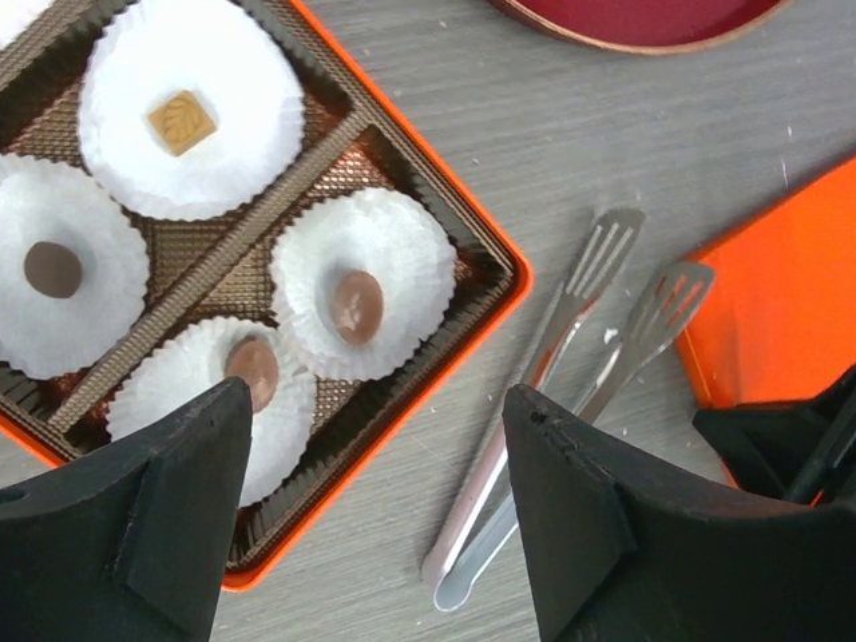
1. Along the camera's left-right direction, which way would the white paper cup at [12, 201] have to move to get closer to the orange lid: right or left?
Right.
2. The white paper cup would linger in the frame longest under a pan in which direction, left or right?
Left.
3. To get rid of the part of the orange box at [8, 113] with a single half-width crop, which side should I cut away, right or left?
Left.
